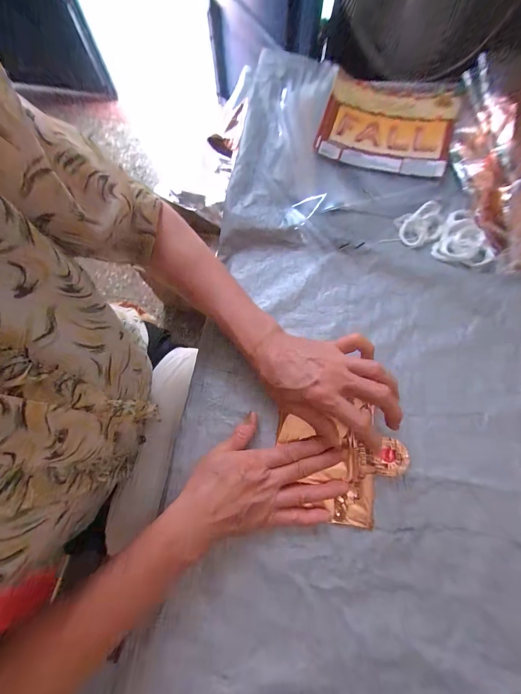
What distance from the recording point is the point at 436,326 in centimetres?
35.3

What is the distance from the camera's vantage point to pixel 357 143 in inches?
17.58

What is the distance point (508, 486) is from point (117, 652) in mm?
422

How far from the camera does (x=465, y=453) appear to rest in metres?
0.307

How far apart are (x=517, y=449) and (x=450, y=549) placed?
13.3 centimetres

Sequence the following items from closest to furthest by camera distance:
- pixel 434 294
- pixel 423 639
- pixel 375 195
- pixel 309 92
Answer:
pixel 423 639 → pixel 434 294 → pixel 375 195 → pixel 309 92

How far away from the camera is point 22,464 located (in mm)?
191

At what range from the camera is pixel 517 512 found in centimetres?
28.9

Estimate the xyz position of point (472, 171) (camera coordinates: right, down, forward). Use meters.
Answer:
(0.321, -0.266, 0.409)

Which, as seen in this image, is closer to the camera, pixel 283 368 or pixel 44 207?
pixel 44 207

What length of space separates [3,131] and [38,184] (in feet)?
0.101

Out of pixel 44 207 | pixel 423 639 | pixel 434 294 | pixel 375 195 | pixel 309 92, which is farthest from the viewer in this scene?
pixel 309 92

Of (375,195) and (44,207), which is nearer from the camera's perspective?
(44,207)

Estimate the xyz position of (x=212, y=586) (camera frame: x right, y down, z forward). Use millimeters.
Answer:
(-51, 252, 285)

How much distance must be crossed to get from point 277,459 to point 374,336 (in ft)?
0.646

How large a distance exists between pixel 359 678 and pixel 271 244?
493mm

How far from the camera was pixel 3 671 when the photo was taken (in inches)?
8.25

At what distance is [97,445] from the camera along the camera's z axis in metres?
0.255

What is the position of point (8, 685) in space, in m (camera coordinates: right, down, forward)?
(-0.193, 0.260, 0.208)

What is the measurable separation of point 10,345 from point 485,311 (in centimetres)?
49.2

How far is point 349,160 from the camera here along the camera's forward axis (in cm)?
43.0

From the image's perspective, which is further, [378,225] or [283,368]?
[378,225]

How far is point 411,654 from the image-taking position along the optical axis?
26.1cm
